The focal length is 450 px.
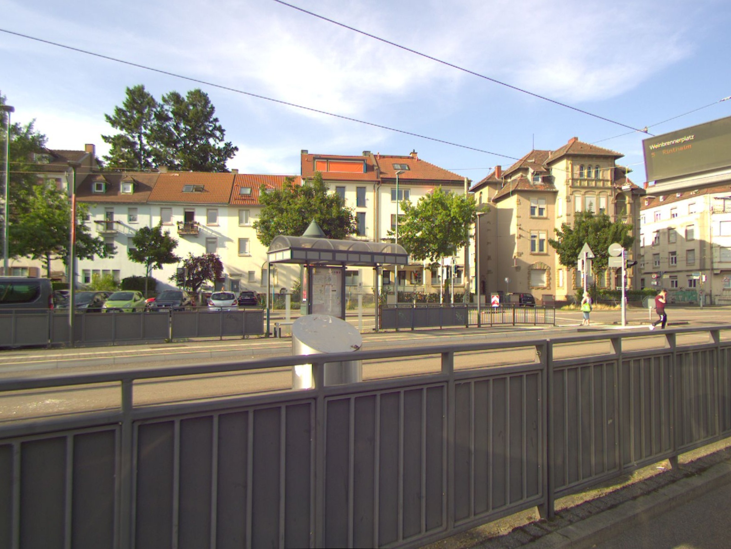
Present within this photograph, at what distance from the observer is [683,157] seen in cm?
642

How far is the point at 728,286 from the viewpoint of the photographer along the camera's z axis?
61890 millimetres

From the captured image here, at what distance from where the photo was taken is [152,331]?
12.1 meters

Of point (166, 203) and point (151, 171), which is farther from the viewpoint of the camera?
point (151, 171)

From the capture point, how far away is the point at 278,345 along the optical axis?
11068mm

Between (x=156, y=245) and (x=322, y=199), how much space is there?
13.8 meters

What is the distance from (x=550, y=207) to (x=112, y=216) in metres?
46.9

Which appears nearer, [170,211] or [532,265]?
[170,211]

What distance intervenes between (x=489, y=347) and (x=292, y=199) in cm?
2925

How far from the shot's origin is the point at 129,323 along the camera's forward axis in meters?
11.8

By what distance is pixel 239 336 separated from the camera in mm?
13021

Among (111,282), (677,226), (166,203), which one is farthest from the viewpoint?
(677,226)

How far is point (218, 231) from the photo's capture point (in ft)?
151

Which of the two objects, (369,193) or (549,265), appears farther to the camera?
(549,265)

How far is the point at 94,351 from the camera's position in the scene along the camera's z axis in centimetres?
925

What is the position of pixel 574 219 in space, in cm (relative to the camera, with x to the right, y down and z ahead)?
(1888, -480, 4189)

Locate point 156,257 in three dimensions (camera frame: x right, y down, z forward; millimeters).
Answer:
(-17273, -1323, 36182)

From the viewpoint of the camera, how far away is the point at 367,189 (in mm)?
48398

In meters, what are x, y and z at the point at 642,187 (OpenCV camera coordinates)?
(4.03, -1.22, 6.81)

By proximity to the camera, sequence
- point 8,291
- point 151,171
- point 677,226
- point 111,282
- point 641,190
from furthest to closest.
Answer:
point 677,226
point 151,171
point 111,282
point 8,291
point 641,190

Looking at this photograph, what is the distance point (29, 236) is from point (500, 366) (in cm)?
2379

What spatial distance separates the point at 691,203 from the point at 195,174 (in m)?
66.1

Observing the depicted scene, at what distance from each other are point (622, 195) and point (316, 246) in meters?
49.1
